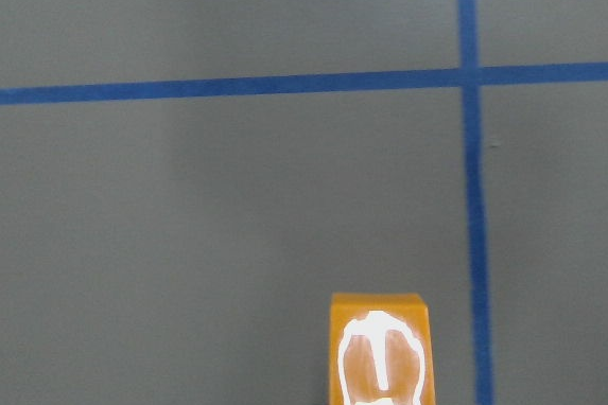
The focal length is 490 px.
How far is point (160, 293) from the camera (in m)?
0.278
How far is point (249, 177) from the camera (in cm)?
27.7
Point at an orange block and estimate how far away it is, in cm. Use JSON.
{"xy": [380, 340], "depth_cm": 15.2}
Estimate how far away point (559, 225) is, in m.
0.263
